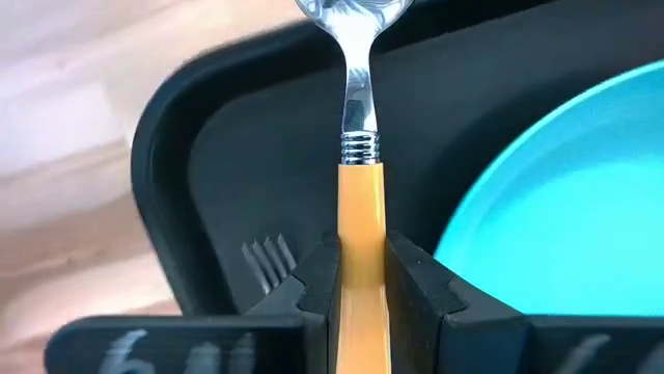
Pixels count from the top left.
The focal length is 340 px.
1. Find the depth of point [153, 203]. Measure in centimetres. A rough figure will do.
18
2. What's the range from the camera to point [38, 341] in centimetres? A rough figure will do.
22
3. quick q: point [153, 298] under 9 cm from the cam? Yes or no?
No.
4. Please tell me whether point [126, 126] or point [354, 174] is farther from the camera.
point [126, 126]
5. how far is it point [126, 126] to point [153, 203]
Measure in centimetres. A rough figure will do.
5
